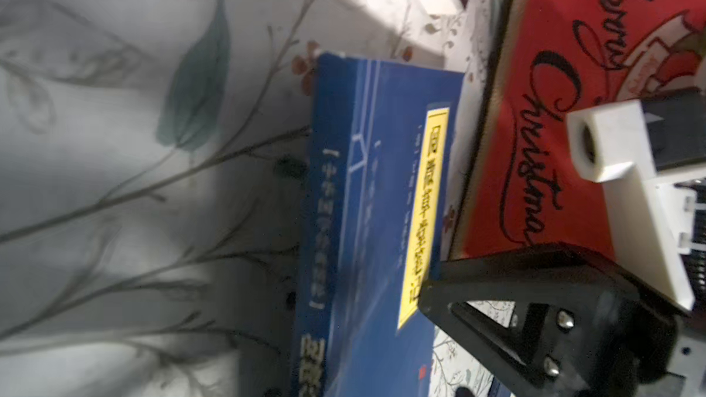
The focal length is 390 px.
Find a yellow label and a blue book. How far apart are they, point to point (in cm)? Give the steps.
Yellow label: pixel (430, 171), depth ≈ 16.1 cm
Blue book: pixel (383, 117), depth ≈ 11.1 cm
Offset in the image plane ≈ 2.5 cm
Depth offset = 16.1 - 11.1 = 5.0 cm
Distance = √(offset in the image plane² + depth offset²) = √(2.5² + 5.0²) = 5.6 cm
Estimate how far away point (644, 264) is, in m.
0.17
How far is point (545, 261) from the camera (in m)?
0.18
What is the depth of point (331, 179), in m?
0.10
